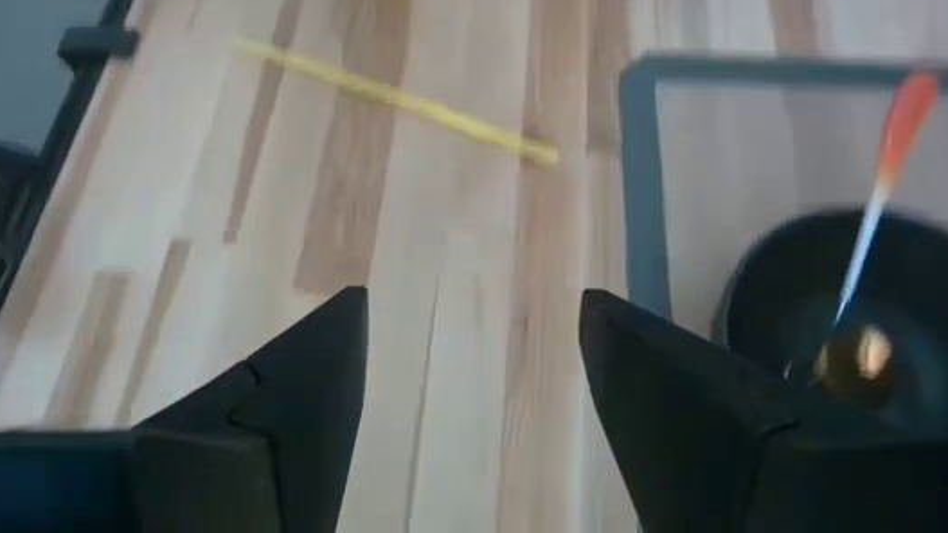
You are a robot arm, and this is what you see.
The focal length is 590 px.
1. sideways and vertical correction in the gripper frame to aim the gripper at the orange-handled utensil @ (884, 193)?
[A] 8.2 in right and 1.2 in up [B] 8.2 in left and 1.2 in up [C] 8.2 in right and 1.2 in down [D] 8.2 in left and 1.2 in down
[C] 8.2 in right and 1.2 in down
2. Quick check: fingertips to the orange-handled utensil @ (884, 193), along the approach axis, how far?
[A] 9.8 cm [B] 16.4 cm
[B] 16.4 cm
